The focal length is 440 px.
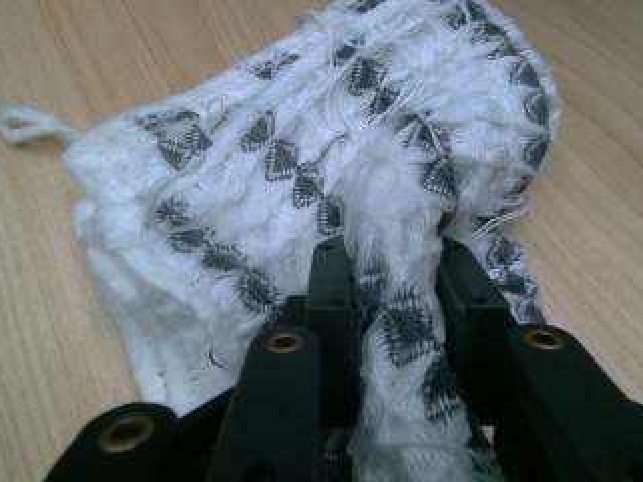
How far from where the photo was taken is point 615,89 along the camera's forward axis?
5.85 inches

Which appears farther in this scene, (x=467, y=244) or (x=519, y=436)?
(x=467, y=244)

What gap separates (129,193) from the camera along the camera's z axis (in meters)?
0.105

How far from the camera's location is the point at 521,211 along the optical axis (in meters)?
0.118

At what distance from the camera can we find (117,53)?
0.159 meters

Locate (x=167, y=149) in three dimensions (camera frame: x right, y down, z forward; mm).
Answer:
(-39, -23, 114)

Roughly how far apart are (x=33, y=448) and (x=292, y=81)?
0.109m

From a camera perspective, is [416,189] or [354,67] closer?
[416,189]

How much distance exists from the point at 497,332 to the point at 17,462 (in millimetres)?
105

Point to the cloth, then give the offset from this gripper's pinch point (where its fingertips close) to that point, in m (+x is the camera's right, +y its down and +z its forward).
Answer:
(328, 189), offset (-0.015, -0.018, -0.009)

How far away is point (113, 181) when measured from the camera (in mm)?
107

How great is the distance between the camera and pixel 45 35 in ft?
0.535

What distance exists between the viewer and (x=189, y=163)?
10.9 centimetres

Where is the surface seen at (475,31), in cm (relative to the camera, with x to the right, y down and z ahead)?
(4.3, -5.9, 11.9)

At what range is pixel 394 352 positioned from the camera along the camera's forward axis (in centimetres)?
7.4

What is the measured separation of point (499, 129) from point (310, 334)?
0.062m

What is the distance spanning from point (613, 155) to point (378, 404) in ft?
0.396

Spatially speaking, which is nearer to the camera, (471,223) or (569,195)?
(471,223)
